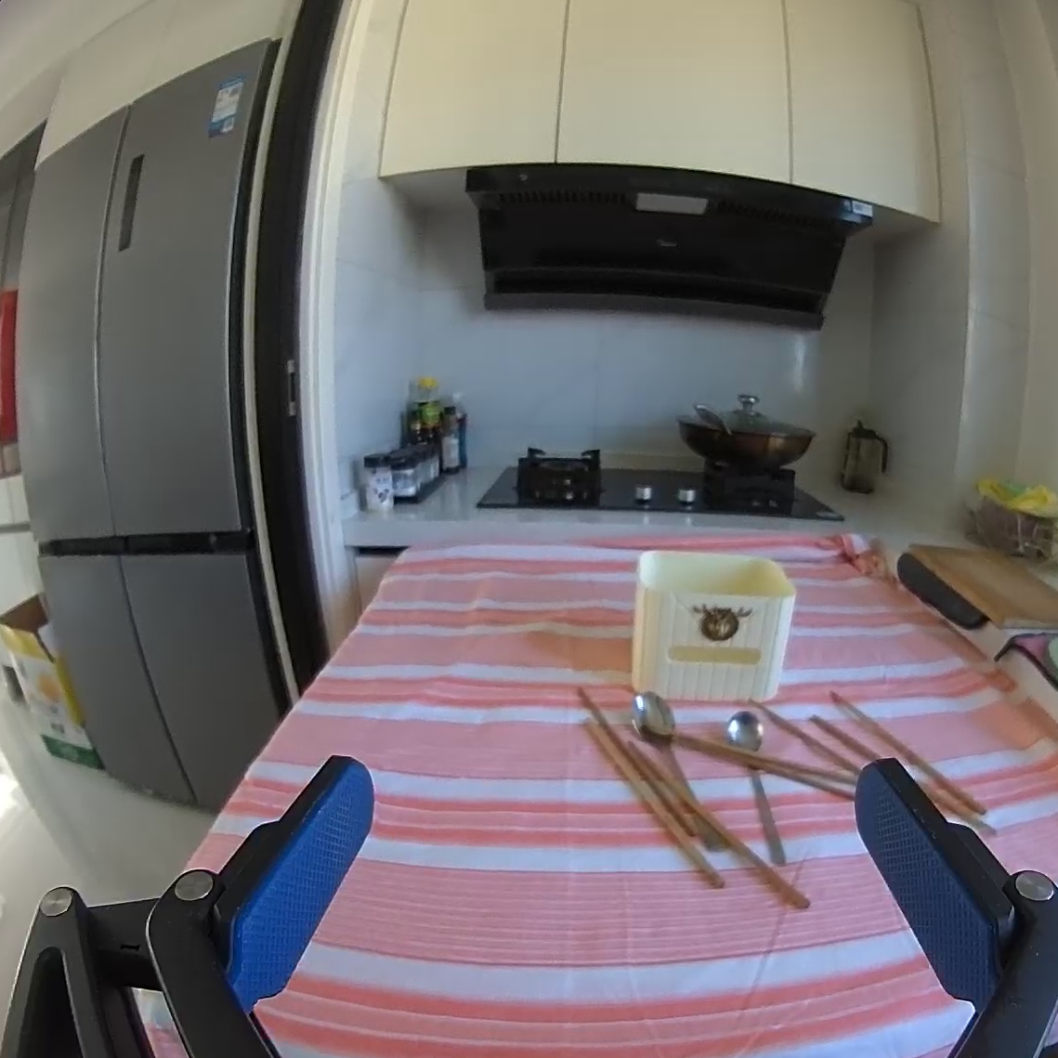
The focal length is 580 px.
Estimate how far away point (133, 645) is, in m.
1.037
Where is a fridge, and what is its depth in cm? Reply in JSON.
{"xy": [154, 615], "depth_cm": 100.8}
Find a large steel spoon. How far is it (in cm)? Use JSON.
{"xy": [743, 732], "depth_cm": 53.3}
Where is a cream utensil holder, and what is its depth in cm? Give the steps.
Pixel: (711, 619)
Edge pixels: (635, 623), (789, 633)
Size in the image = √((789 − 635)² + (633 − 623)²) = 154 px
Physical size ≈ 16.0 cm
Depth = focal length × physical size ÷ size in the image = 580 × 16.0 ÷ 154 = 60.3 cm
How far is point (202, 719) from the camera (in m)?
1.111
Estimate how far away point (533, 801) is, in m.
0.456
